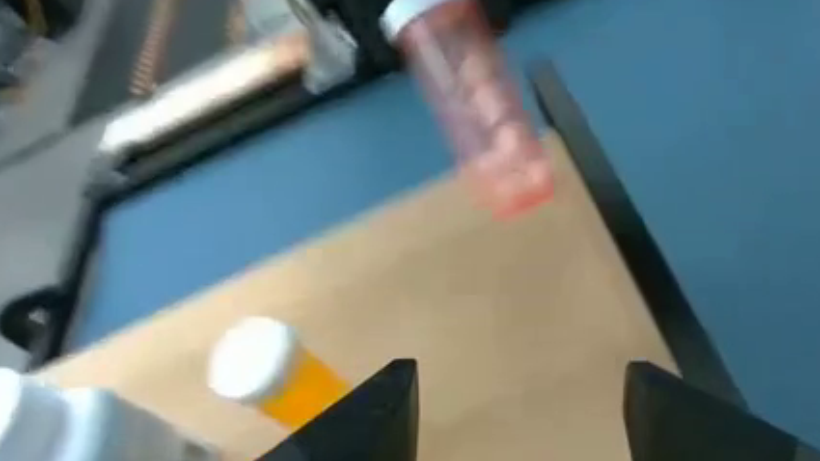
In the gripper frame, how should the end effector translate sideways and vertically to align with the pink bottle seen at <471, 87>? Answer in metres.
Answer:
Move 0.009 metres left and 0.047 metres up.
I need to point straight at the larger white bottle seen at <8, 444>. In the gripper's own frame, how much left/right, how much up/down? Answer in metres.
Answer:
Shift 0.142 metres left and 0.050 metres down.
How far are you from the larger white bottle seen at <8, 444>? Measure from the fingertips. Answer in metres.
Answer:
About 0.159 metres straight-line.
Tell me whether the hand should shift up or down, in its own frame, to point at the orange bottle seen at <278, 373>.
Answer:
The gripper should go down.
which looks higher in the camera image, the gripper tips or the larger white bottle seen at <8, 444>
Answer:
In the camera image, the gripper tips appear higher than the larger white bottle seen at <8, 444>.
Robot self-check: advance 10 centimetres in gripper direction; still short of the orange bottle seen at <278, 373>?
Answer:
no
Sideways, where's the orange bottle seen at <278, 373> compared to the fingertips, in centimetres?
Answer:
Estimate: 6.4 centimetres left.
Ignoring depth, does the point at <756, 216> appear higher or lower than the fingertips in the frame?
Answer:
The point at <756, 216> is higher in the frame.
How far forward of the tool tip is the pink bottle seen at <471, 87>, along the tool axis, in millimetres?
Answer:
Around 65 millimetres to go.
